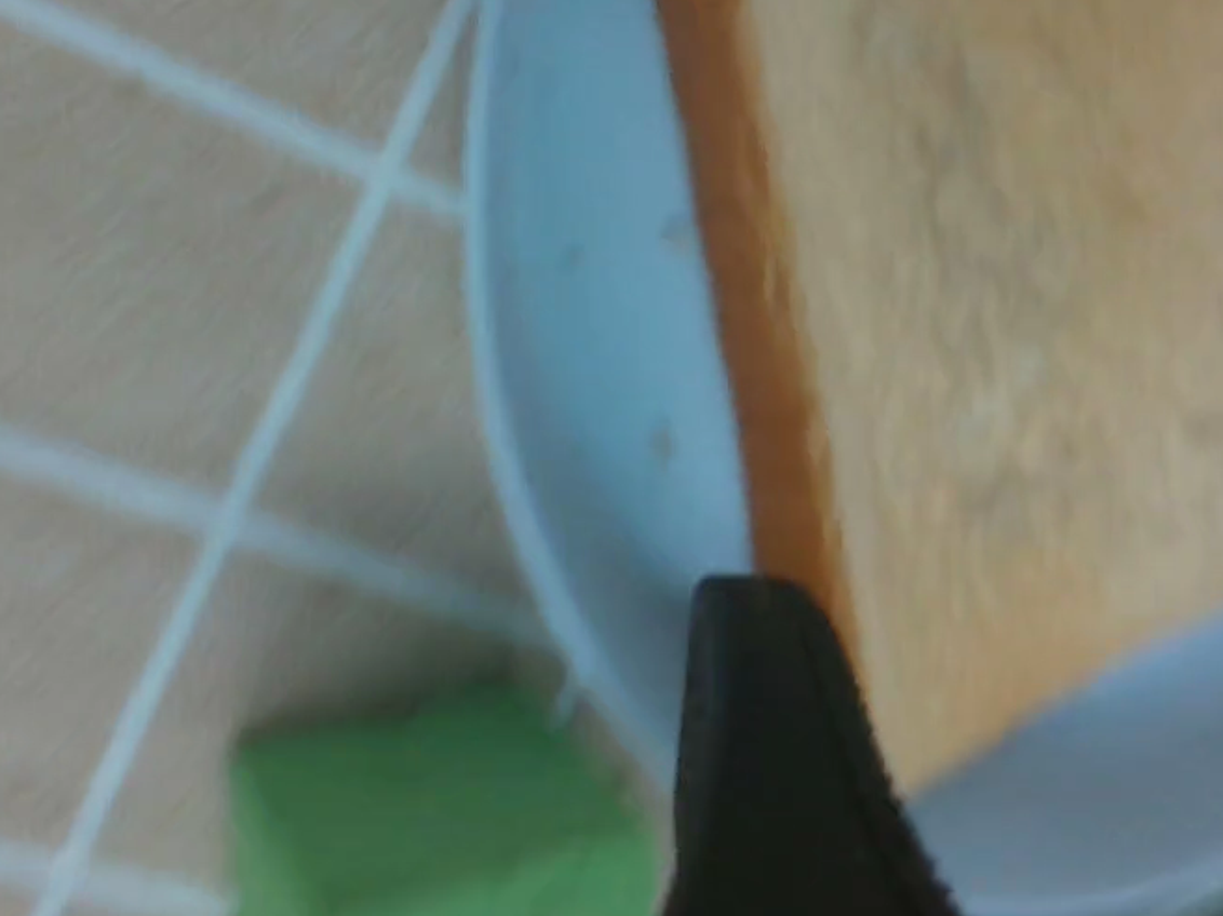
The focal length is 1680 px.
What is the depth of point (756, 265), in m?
0.176
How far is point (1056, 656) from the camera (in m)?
0.199
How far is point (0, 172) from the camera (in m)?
0.155
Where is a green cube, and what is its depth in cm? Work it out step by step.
Position in the image: (434, 821)
Edge pixels: (233, 812), (633, 812)
Apparent span = 633 - 233 = 400 px
Physical span ≈ 4.1 cm
Distance = focal length * physical span / apparent span = 1680 * 4.1 / 400 = 17.2 cm
